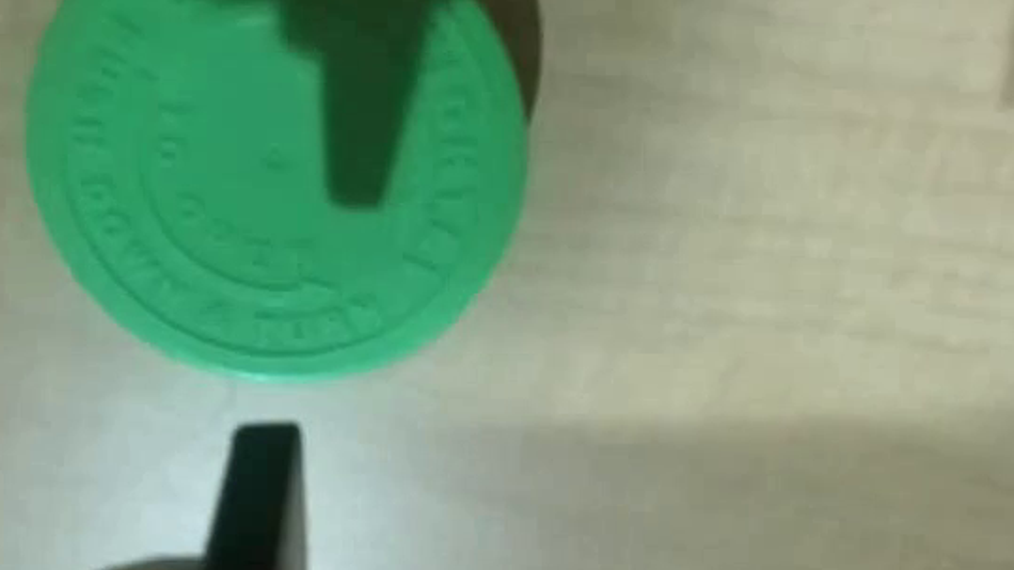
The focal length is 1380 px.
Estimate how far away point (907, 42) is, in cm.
20.7
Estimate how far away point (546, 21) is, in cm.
20.5
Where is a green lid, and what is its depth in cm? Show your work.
Location: (277, 142)
Opposite edges: (27, 139), (525, 139)
Size in the image = 525 − 27 = 498 px
Real size ≈ 7.0 cm
Depth = focal length × real size ÷ size in the image = 1380 × 7.0 ÷ 498 = 19.4 cm
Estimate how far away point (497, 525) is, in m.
0.238
